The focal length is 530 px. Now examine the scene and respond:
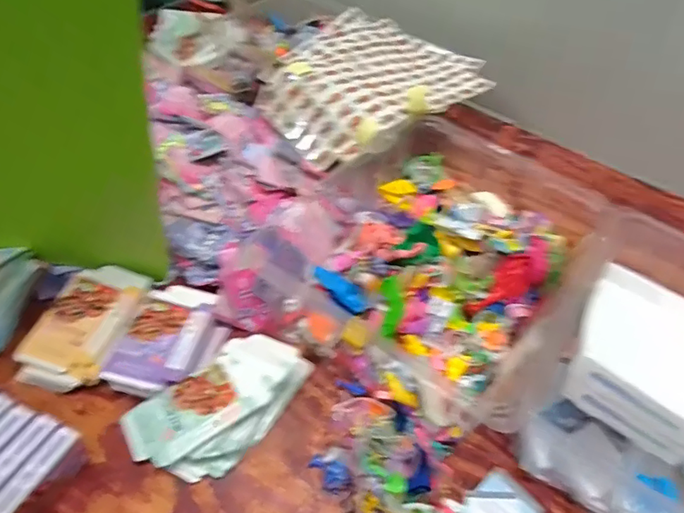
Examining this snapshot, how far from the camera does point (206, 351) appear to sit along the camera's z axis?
25.77 inches

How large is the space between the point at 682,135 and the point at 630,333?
45.4 cm

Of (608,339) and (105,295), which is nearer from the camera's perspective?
(105,295)

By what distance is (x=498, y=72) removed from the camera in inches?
44.00

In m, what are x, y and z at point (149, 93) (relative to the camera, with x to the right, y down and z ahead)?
(-0.373, -0.317, 1.022)

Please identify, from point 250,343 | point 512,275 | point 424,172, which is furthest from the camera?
point 424,172

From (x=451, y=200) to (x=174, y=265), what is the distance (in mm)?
435

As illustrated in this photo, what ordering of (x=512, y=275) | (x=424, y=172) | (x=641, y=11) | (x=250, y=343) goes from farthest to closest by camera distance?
(x=641, y=11) → (x=424, y=172) → (x=512, y=275) → (x=250, y=343)

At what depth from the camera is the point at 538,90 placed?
43.50 inches

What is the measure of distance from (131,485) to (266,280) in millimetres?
275

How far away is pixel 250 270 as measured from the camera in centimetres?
68.1

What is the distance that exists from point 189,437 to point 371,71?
699mm

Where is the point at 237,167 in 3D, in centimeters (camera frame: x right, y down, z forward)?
(-16.4, -14.0, 82.4)

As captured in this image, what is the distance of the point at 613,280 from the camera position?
2.638 feet

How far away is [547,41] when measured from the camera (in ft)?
3.49

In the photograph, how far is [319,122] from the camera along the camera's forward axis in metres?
0.87

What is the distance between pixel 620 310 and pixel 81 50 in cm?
96.4

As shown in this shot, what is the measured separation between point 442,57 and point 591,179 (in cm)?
41.0

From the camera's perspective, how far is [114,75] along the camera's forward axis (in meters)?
0.98

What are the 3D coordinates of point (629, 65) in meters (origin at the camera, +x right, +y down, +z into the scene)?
(0.555, -0.369, 1.015)

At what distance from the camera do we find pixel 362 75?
94.9 centimetres

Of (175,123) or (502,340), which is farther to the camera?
(175,123)

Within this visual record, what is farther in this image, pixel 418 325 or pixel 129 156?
pixel 129 156
